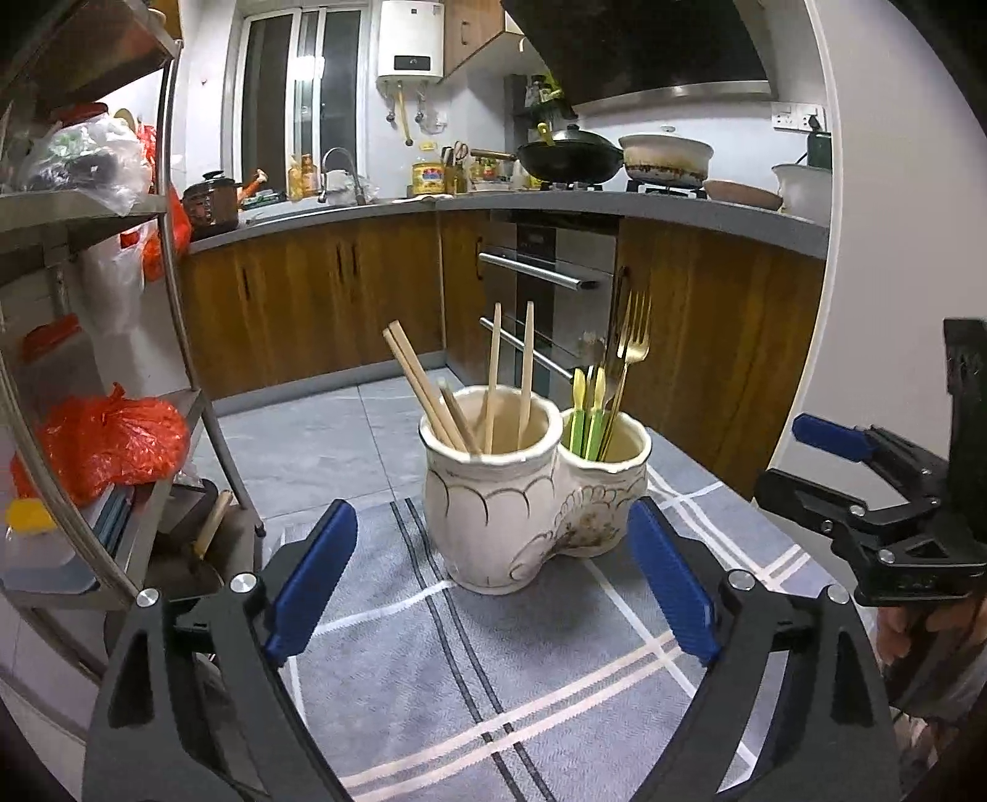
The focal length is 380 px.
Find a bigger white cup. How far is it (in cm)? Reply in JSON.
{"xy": [491, 508], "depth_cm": 20.3}
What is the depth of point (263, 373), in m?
1.430
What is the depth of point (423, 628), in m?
0.229
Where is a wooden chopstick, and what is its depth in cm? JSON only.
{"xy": [529, 363], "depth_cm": 24.2}
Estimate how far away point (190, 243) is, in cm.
103.6
